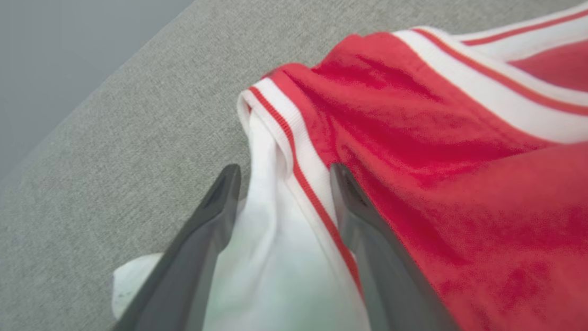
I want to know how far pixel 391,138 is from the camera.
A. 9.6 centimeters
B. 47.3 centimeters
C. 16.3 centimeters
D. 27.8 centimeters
A

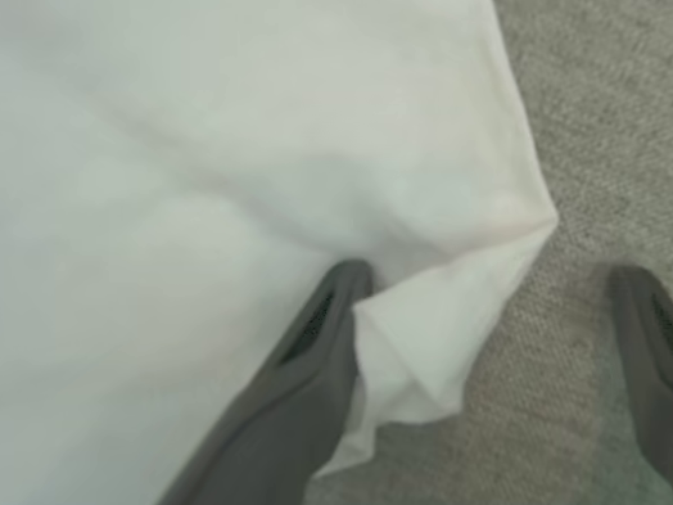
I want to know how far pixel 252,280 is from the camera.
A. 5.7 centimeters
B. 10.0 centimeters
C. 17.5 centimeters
B

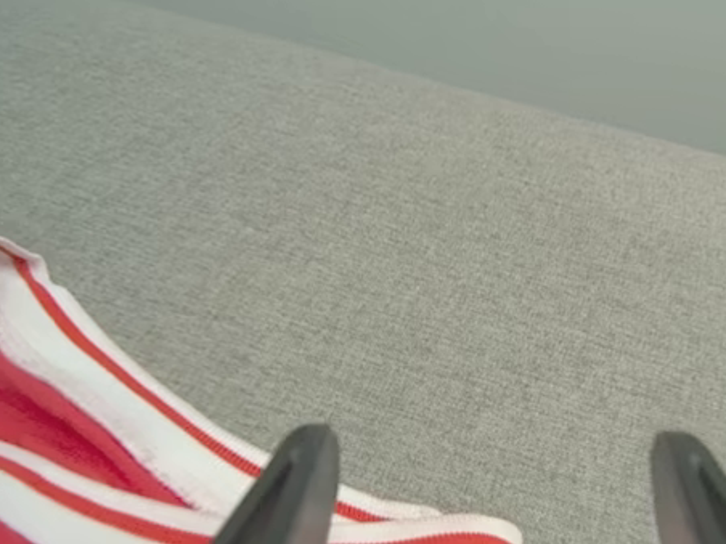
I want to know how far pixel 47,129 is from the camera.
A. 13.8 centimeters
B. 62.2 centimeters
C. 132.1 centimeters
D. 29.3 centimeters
D

